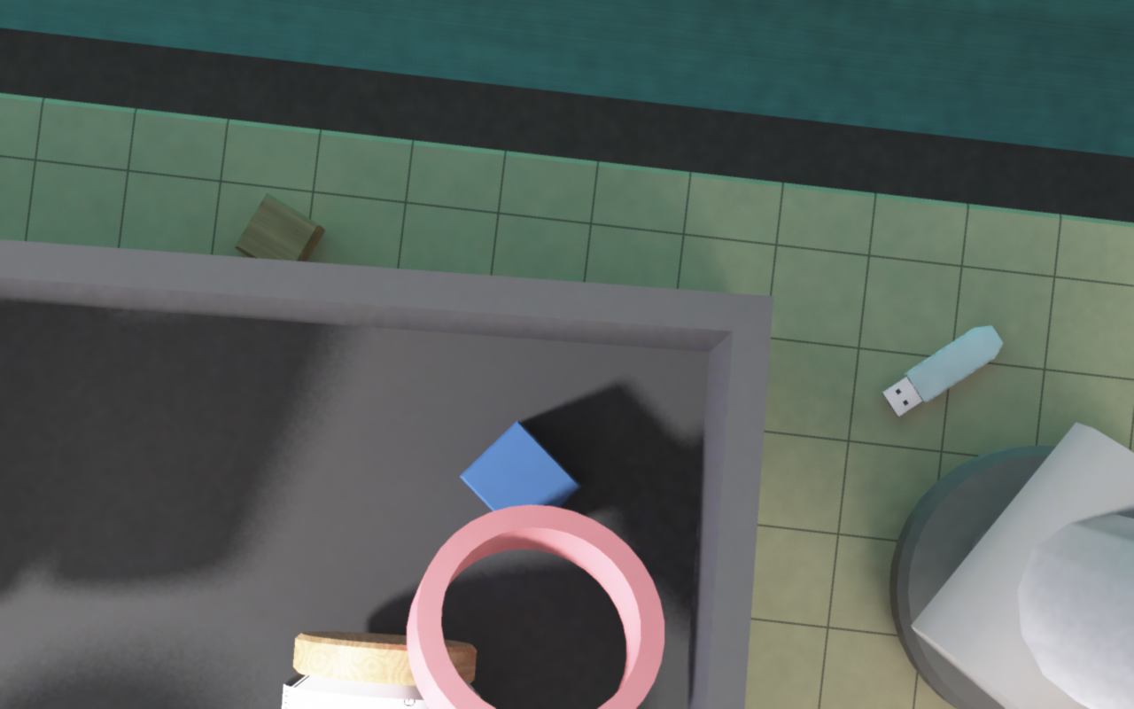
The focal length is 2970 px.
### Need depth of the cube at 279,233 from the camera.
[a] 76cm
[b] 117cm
b

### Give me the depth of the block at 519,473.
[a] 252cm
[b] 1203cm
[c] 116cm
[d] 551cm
c

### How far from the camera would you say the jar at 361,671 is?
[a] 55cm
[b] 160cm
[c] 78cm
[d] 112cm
d

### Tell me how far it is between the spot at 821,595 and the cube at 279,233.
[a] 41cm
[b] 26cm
b

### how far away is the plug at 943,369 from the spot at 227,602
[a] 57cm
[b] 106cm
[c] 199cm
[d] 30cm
d

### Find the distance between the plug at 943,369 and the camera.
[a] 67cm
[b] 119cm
b

